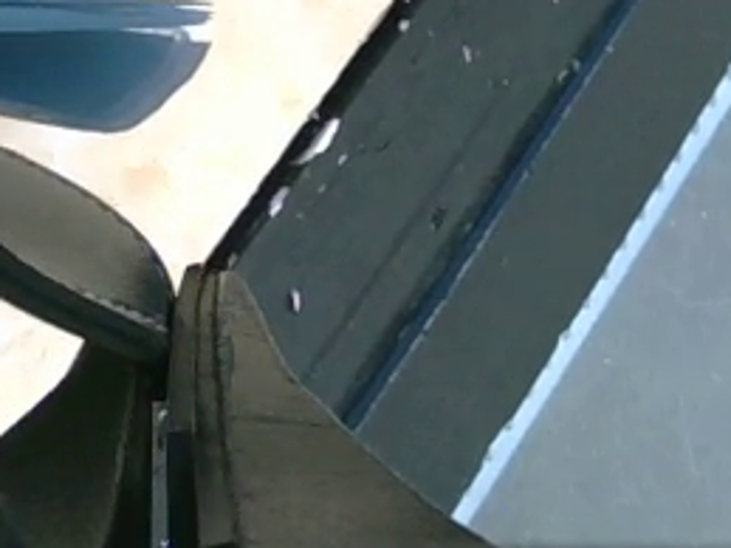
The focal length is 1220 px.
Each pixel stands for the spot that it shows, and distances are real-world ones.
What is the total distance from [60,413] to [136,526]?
25 millimetres

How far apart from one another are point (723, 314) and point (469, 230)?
13.7cm

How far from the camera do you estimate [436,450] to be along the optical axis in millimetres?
344

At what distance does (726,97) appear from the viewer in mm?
399

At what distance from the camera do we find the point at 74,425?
0.097 metres

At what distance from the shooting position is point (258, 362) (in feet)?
0.378

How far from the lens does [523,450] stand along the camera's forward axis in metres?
0.375

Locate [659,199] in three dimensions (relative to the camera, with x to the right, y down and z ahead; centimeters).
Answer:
(8.8, -2.4, 38.8)

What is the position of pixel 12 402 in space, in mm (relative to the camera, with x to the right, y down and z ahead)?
(-75, 27, 254)

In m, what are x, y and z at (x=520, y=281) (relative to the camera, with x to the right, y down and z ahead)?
(0.041, 0.001, 0.351)

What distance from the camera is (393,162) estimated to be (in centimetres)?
30.8

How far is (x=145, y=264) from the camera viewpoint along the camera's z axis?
0.424 feet

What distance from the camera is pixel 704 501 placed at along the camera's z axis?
46.0 centimetres

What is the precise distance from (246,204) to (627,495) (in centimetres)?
19.8

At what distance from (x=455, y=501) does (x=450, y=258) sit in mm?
72

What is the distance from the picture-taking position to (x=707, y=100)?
391 mm

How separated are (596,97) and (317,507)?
287 mm

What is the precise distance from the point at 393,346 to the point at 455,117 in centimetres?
6.1
